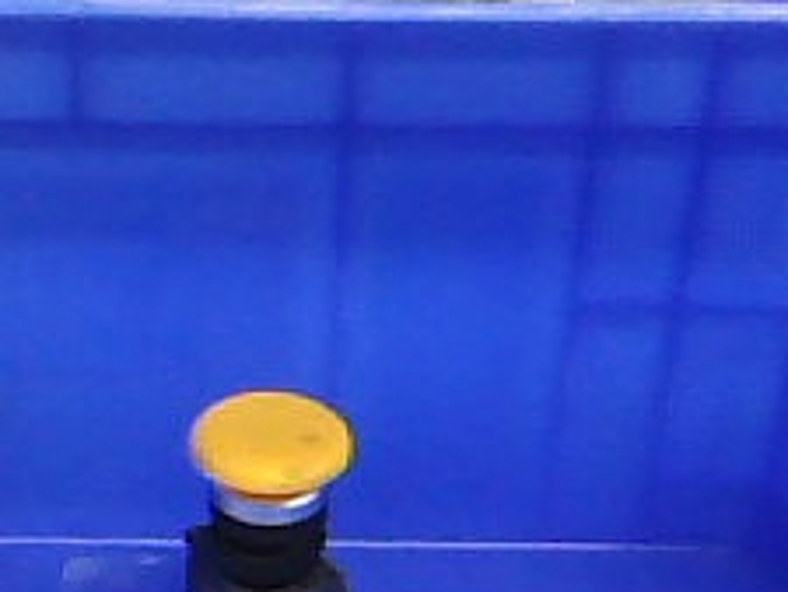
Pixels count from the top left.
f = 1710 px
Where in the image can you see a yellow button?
[267, 443]

